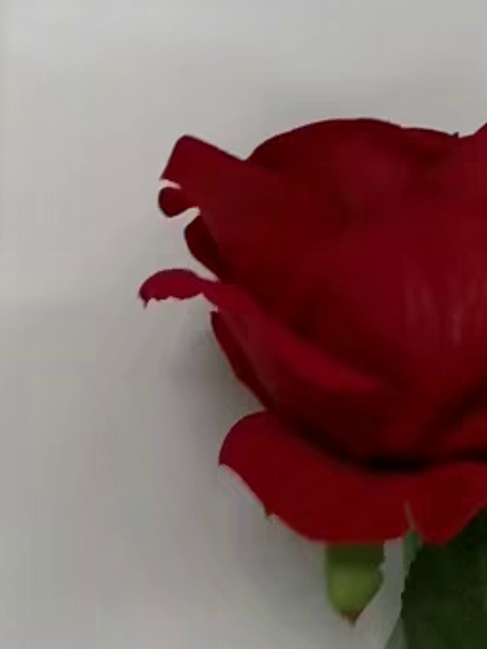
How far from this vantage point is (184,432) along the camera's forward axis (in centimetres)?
17.2

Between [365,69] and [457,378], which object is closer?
[457,378]

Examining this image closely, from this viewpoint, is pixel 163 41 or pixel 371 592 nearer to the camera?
pixel 371 592

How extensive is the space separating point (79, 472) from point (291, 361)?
0.078 m

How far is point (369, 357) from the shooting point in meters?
0.111

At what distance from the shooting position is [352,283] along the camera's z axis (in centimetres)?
11.1

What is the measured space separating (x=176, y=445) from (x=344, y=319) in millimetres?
73

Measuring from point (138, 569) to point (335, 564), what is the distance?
4.4 centimetres

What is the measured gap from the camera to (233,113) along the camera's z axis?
0.612 ft

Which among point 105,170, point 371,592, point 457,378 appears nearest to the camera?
point 457,378

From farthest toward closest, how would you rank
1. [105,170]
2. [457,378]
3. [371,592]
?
[105,170] → [371,592] → [457,378]

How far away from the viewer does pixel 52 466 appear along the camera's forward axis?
0.560 ft

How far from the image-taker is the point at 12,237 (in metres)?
0.180

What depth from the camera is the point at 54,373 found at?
0.573ft

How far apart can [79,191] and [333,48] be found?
2.84 inches

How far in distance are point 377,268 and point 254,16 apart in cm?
10.8

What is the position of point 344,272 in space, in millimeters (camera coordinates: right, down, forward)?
(15, -8, 112)

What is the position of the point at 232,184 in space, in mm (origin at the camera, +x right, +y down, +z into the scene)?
(-2, -22, 123)

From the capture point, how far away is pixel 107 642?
164 mm

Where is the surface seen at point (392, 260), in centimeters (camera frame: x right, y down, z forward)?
(2.2, -0.9, 10.9)

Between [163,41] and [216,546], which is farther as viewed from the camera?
[163,41]

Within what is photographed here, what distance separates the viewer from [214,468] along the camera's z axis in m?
0.171

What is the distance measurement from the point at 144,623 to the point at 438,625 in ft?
0.228
